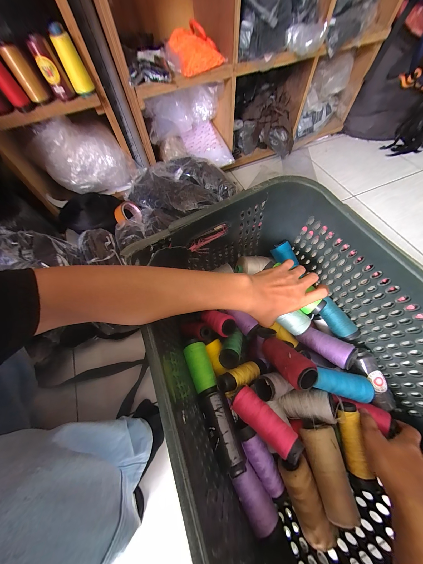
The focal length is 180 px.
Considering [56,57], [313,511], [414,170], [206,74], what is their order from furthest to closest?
[414,170] > [206,74] > [56,57] > [313,511]

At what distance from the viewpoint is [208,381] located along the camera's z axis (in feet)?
1.232

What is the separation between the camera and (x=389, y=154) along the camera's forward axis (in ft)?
2.919

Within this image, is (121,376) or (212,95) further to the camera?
(212,95)

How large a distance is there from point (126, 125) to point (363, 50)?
37.82 inches

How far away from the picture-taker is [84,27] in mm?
457

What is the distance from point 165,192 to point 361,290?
632mm

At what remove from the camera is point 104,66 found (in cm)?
51.1

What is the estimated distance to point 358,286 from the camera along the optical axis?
1.144ft

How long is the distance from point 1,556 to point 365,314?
20.50 inches

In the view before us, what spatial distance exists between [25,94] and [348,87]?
122.6 centimetres

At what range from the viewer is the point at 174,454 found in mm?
186

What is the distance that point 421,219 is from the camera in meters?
0.692

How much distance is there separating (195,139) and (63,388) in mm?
1010

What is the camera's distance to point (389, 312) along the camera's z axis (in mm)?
317

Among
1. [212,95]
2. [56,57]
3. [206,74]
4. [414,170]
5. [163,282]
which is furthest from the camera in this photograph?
[414,170]

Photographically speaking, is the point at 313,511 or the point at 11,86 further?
the point at 11,86

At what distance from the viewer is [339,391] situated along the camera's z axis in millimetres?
330

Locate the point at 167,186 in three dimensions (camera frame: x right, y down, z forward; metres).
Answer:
(-0.157, -0.339, 0.646)

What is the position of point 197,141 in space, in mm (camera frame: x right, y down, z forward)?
(-62, -605, 783)

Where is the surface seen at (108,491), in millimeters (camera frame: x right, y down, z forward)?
(-122, 249, 216)

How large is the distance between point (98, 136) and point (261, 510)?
1.038 metres

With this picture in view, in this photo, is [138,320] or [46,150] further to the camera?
[46,150]
